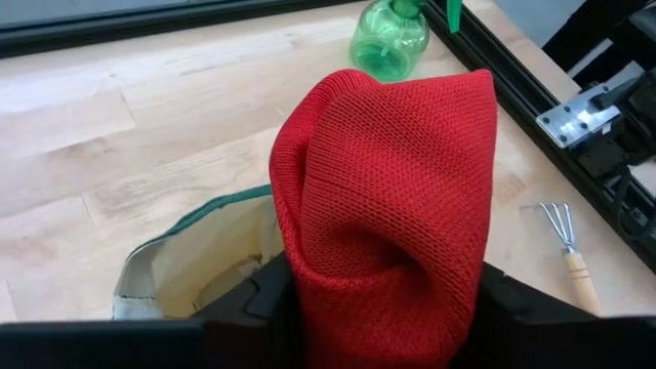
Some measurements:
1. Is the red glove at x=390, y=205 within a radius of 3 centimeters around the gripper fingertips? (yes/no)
no
